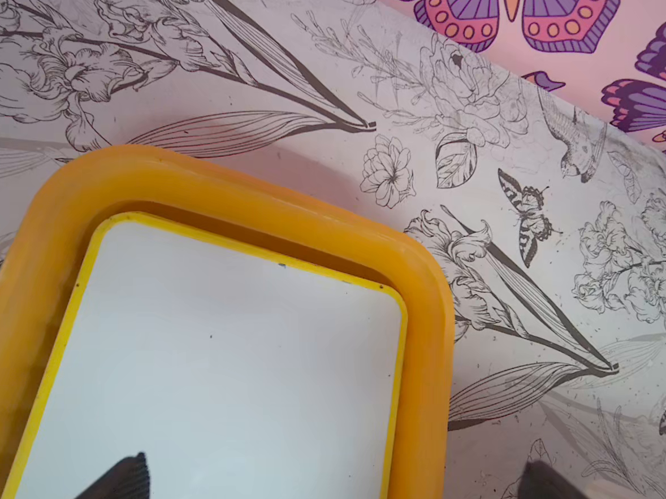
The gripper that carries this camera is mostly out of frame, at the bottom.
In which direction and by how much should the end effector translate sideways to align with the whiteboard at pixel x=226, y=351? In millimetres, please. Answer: 68 mm left.
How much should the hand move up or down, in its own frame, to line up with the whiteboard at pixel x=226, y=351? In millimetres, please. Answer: 65 mm down.
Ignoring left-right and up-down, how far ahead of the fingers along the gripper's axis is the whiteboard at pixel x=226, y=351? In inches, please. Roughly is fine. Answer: 5 in.
